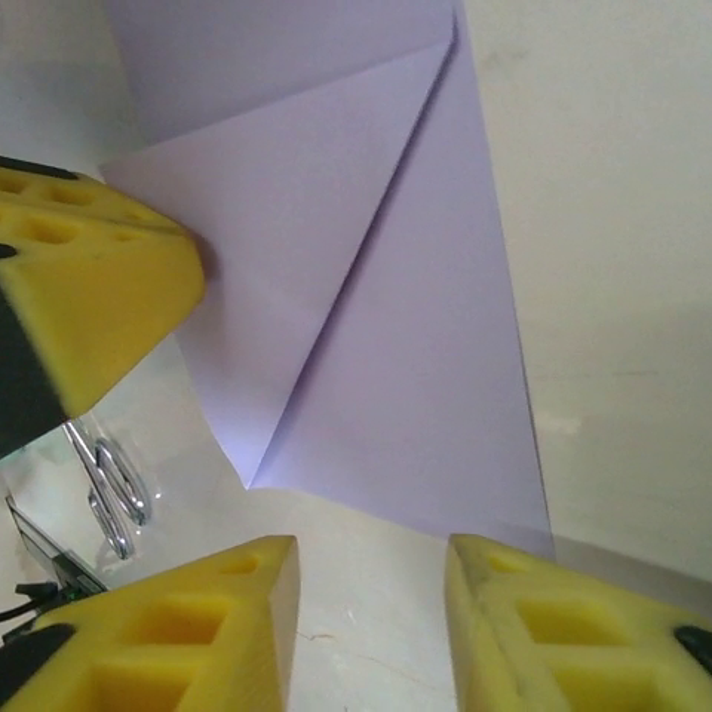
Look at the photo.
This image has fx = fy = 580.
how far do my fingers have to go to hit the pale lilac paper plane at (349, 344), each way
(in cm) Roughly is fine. I'd say 1 cm to the left, 2 cm up and 4 cm forward.
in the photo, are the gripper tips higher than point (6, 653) Yes.
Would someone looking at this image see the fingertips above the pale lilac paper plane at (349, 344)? No.
